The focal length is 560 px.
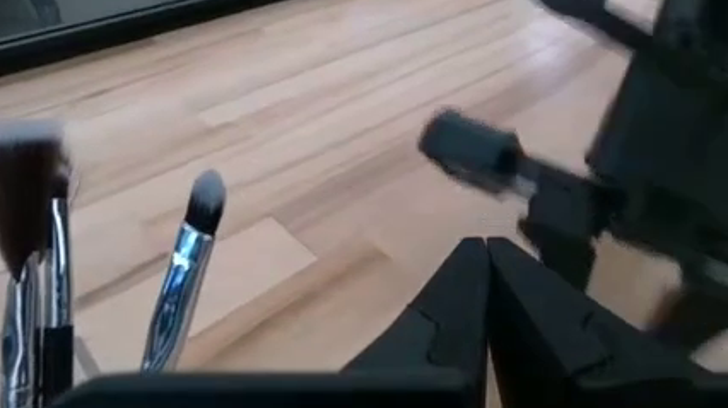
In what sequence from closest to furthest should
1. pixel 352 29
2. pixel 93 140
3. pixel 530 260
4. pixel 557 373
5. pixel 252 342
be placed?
pixel 557 373 → pixel 530 260 → pixel 252 342 → pixel 93 140 → pixel 352 29

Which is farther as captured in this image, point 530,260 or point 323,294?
point 323,294

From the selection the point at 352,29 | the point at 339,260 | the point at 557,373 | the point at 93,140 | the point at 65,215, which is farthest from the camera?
the point at 352,29

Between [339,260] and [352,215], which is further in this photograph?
[352,215]

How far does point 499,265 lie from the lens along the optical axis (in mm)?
89

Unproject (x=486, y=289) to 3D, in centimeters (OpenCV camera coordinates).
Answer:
(1.8, 1.3, 8.2)

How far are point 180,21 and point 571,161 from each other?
0.349 metres

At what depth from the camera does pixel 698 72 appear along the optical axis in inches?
5.96

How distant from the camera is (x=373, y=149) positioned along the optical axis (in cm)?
34.6

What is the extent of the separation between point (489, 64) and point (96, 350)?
328mm

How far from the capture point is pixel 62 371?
146mm

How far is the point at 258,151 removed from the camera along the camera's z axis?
34.7 cm

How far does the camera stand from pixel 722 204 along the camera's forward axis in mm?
152

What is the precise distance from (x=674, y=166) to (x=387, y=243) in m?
0.155

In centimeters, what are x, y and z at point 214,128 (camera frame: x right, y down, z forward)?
(-9.4, -4.9, 36.6)

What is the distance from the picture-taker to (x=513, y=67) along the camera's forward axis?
1.394 ft

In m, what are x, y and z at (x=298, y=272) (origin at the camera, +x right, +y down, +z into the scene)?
(-0.030, 0.032, 0.272)

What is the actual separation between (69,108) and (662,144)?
370mm

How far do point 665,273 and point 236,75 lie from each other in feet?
1.047

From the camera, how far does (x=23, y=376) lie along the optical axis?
14.3 centimetres

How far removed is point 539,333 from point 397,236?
21.8cm

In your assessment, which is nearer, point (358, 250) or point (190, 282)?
point (190, 282)

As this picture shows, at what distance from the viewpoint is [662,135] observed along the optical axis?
0.155 metres
